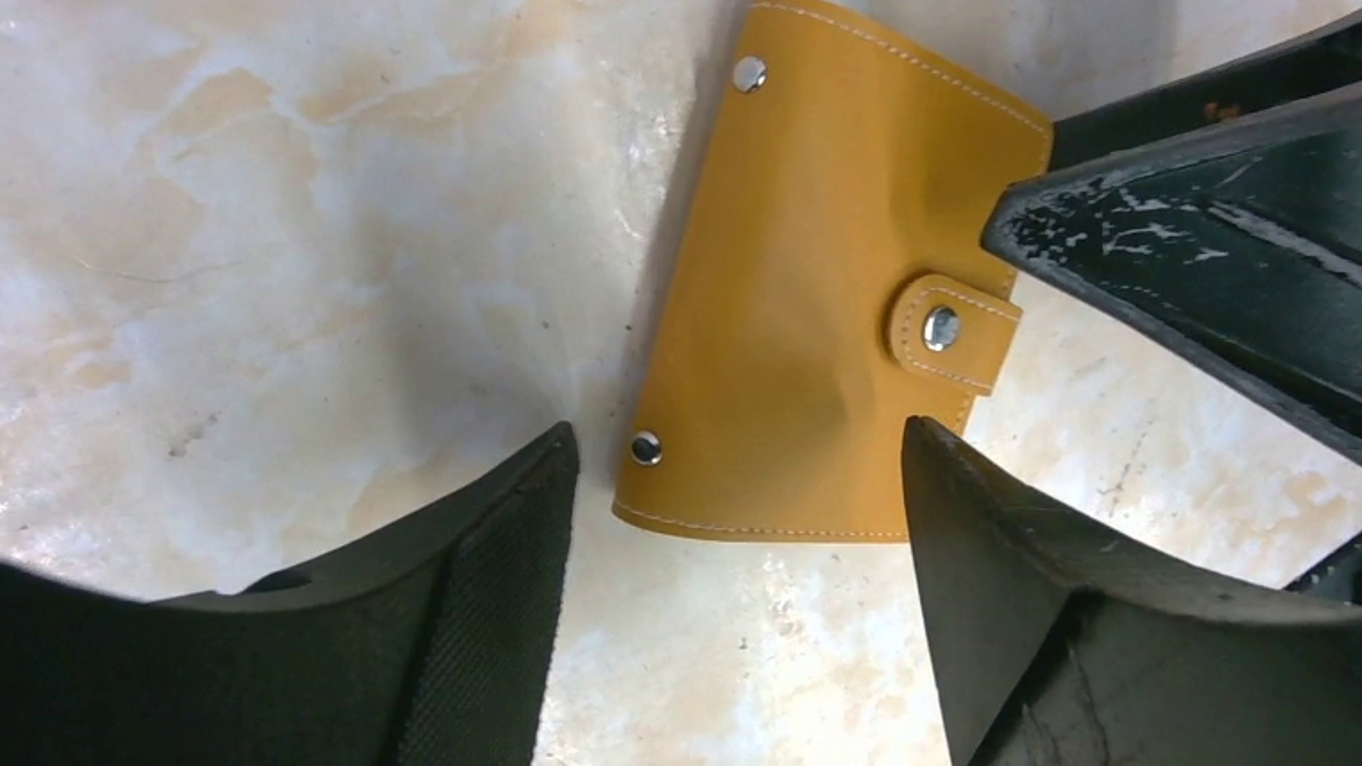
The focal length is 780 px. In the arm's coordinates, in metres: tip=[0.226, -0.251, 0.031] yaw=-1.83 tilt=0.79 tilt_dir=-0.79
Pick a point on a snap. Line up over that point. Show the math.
Snap: at (940, 330)
Spot straight below the gripper: (736, 431)
Offset right in the picture ≈ 0.046 m
Offset up in the picture ≈ 0.017 m
Picture right, in the arm's axes = (cos(yaw), sin(yaw)) = (cos(-1.83), sin(-1.83)) = (-0.256, -0.967)
Picture up, in the arm's axes = (-sin(yaw), cos(yaw)) = (0.967, -0.256)
Move = offset right · picture right + offset up · picture up = 0.046 · (-0.256, -0.967) + 0.017 · (0.967, -0.256) = (0.005, -0.049) m
Target = tip + move = (0.226, -0.251) + (0.005, -0.049) = (0.231, -0.300) m
Distance to move = √(0.005² + (-0.049)²) = 0.049 m
Lined up to begin with (within 0.02 m)? 0.049 ≥ 0.02, so no
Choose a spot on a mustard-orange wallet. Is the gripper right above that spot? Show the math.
Mustard-orange wallet: at (817, 267)
Spot straight below the gripper: (736, 431)
Offset right in the picture ≈ 0.016 m
Offset up in the picture ≈ 0.032 m
Picture right, in the arm's axes = (cos(yaw), sin(yaw)) = (cos(-1.83), sin(-1.83)) = (-0.256, -0.967)
Picture up, in the arm's axes = (-sin(yaw), cos(yaw)) = (0.967, -0.256)
Move = offset right · picture right + offset up · picture up = 0.016 · (-0.256, -0.967) + 0.032 · (0.967, -0.256) = (0.027, -0.024) m
Target = tip + move = (0.226, -0.251) + (0.027, -0.024) = (0.253, -0.275) m
Distance to move = √(0.027² + (-0.024)²) = 0.036 m
Lined up (within 0.02 m)? 0.036 ≥ 0.02, so no
